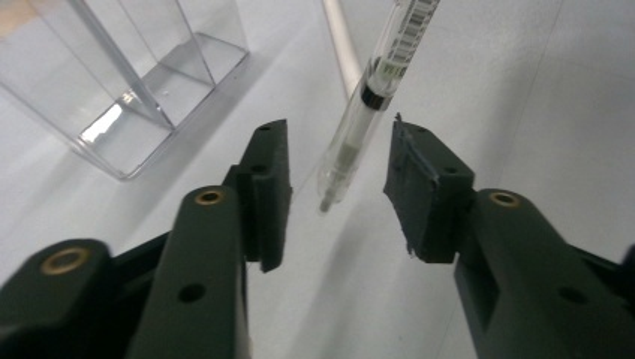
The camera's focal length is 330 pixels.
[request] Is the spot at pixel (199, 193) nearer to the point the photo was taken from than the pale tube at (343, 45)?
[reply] Yes.
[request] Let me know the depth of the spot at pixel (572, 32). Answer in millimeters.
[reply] 226 millimeters.
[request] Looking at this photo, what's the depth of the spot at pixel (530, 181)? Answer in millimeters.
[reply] 172 millimeters.
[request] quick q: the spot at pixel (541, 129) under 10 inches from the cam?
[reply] Yes.
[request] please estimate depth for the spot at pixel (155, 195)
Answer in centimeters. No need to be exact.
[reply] 18 centimeters.
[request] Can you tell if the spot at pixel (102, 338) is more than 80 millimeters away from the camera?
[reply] No.
